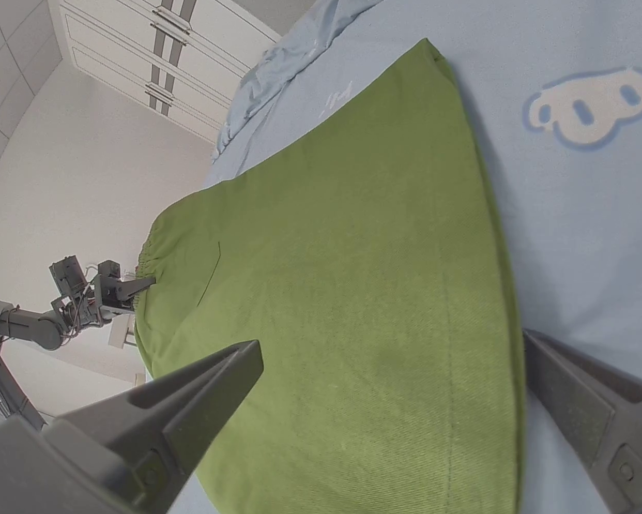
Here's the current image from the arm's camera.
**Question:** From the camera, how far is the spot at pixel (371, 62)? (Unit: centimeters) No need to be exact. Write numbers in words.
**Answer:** twenty-one centimetres

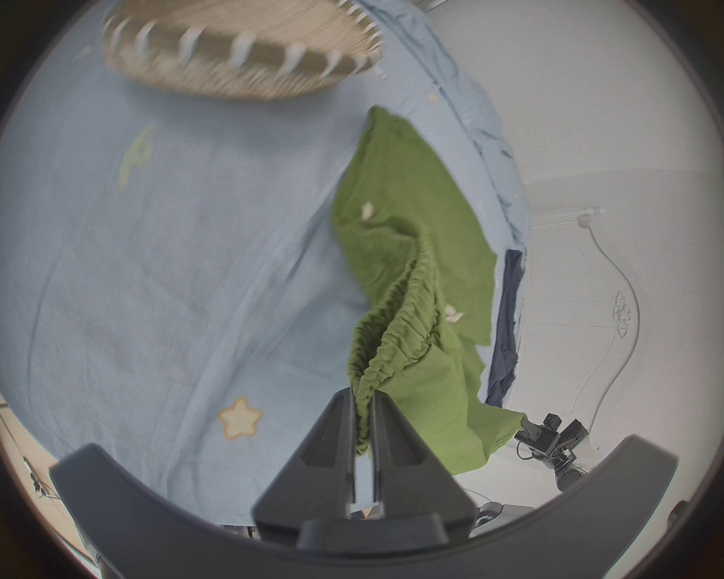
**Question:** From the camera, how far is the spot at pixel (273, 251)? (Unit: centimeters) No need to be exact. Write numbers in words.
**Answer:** fourteen centimetres

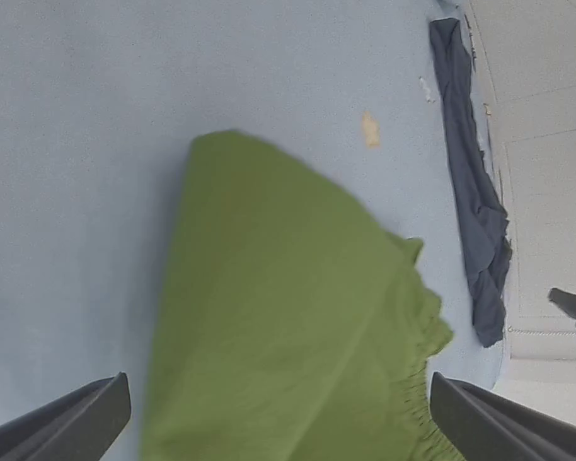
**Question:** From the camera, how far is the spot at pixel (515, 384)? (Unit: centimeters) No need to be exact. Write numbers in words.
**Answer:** seventy-four centimetres

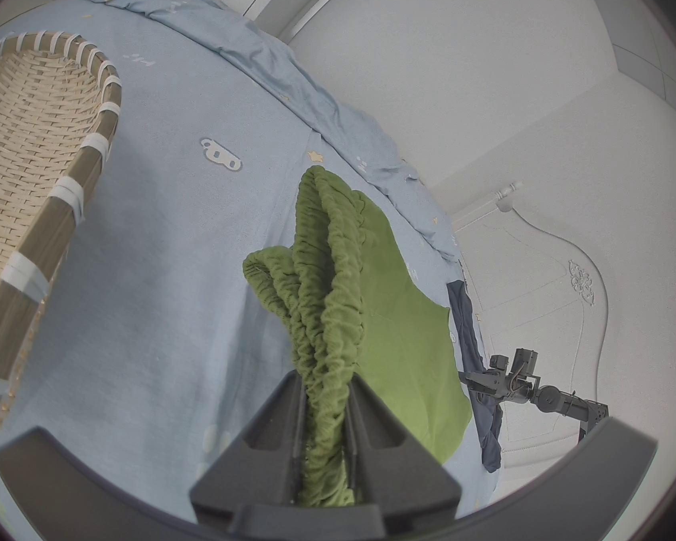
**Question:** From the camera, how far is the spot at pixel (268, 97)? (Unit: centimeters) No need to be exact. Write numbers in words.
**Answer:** thirty-one centimetres

